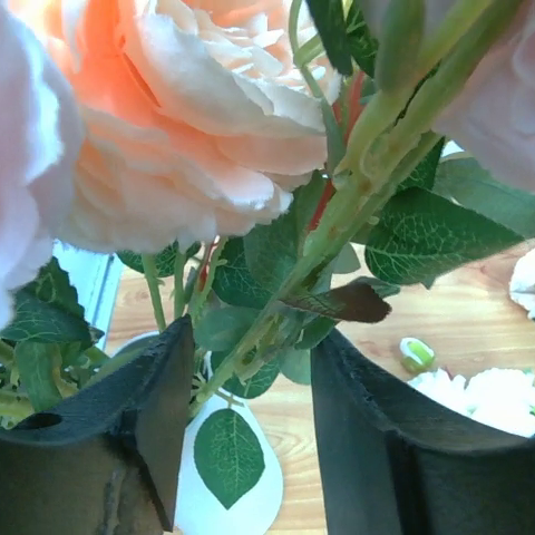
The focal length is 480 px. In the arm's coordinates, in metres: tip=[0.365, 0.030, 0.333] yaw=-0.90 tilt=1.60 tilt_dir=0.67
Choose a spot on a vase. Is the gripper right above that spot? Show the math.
Vase: pixel (260, 507)
Going straight down, the gripper lands at: (252, 328)
Offset right in the image ≈ -0.041 m
Offset up in the image ≈ 0.021 m, ignoring height (the point only appears below the landing spot because of the viewpoint)
Image right, in the arm's axes = (cos(yaw), sin(yaw)) = (cos(-0.90), sin(-0.90)) = (0.622, -0.783)
Image up, in the arm's axes = (-sin(yaw), cos(yaw)) = (0.783, 0.622)
Move = offset right × image right + offset up × image up = -0.041 × (0.622, -0.783) + 0.021 × (0.783, 0.622) = (-0.009, 0.045) m
Target = tip + move = (0.365, 0.030) + (-0.009, 0.045) = (0.356, 0.075) m
Distance to move = √((-0.009)² + 0.045²) = 0.046 m
Lined up (within 0.02 m)? 0.046 ≥ 0.02, so no
